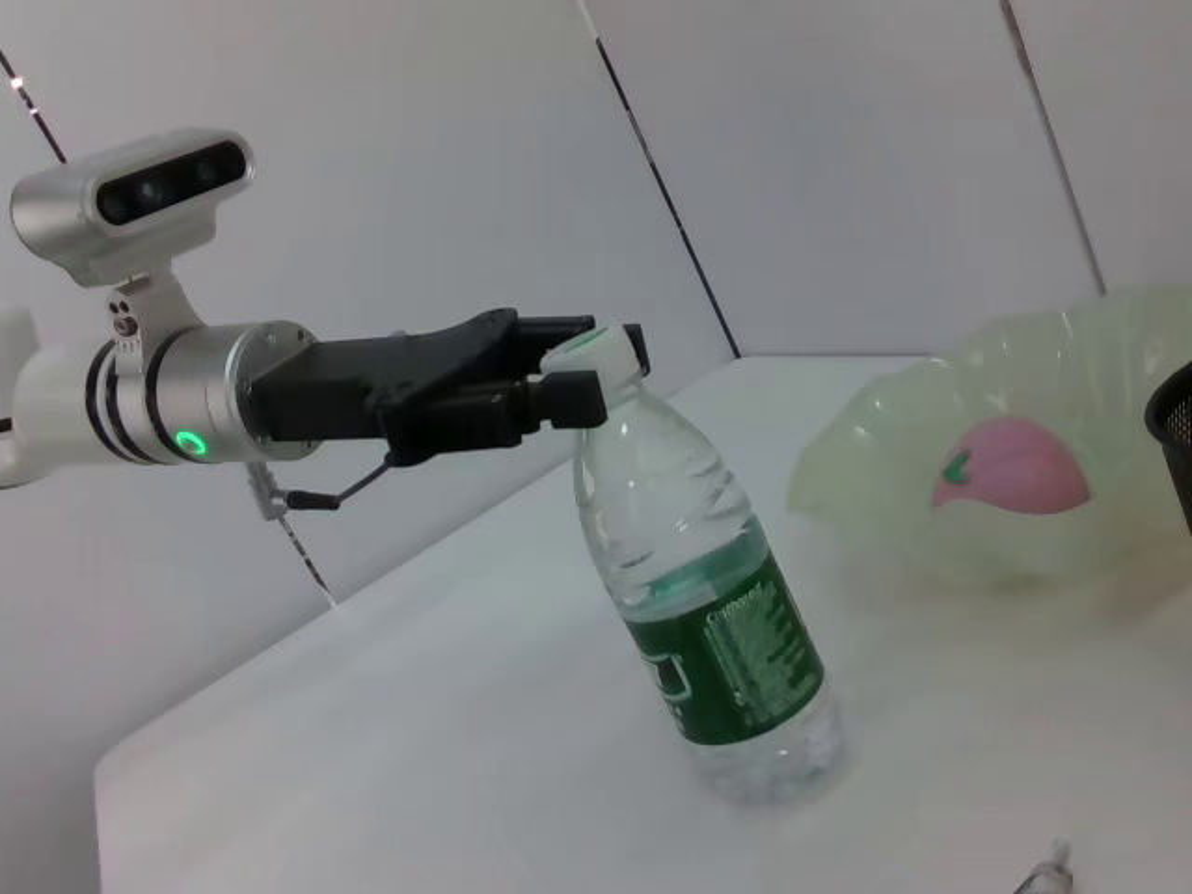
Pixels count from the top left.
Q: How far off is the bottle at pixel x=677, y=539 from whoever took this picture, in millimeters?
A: 390mm.
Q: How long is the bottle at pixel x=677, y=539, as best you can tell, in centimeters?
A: 18.6cm.
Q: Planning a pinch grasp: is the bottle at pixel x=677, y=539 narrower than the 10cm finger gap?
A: Yes.
